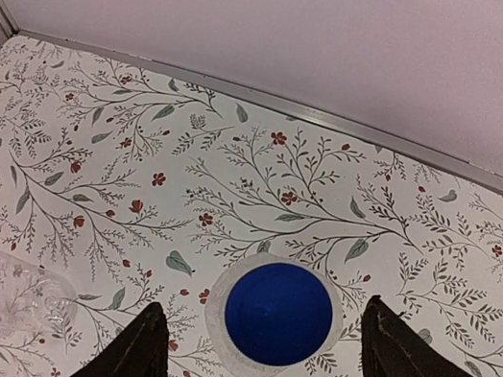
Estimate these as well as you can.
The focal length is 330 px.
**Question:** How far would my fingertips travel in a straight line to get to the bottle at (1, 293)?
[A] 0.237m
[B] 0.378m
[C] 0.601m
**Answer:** B

